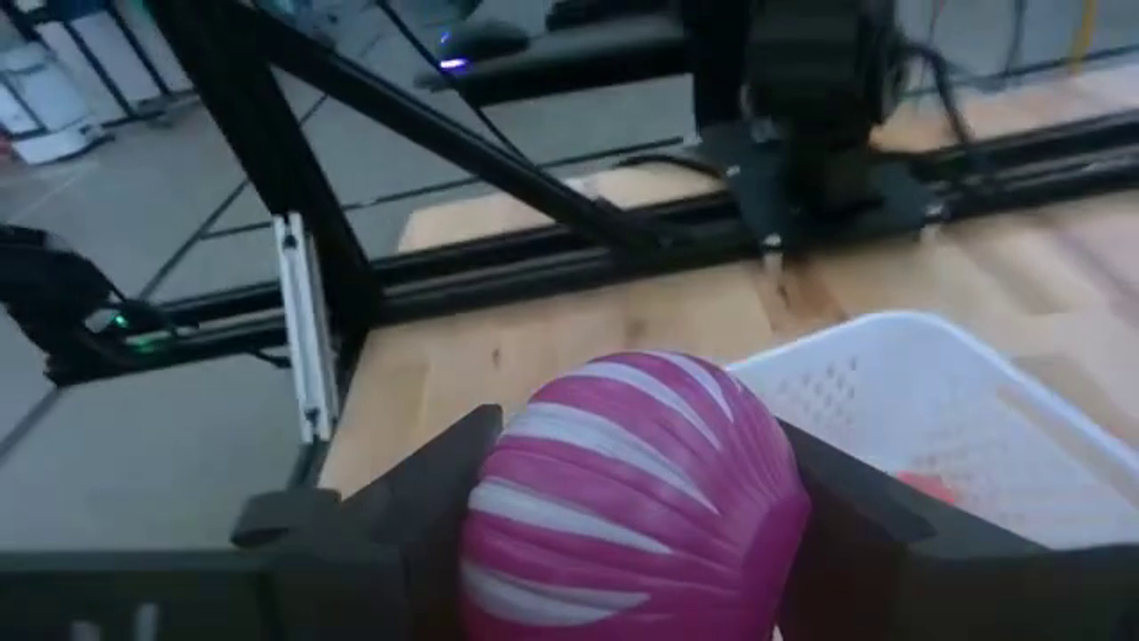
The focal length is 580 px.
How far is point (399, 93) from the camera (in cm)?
35.1
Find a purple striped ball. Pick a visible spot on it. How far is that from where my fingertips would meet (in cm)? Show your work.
Where the fingertips would meet: pixel (622, 422), depth ≈ 10.9 cm
Purple striped ball: pixel (643, 506), depth ≈ 6.9 cm
Forward = object depth - fingertip depth = 6.9 - 10.9 = -4.0 cm
Right of the fingertips ≈ -0.1 cm
Down from the fingertips ≈ 0.3 cm
Total distance = √(forward² + right² + down²) = √((-4.0)² + (-0.1)² + 0.3²) = 4.0 cm
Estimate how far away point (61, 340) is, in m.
0.447
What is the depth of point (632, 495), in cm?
6.9
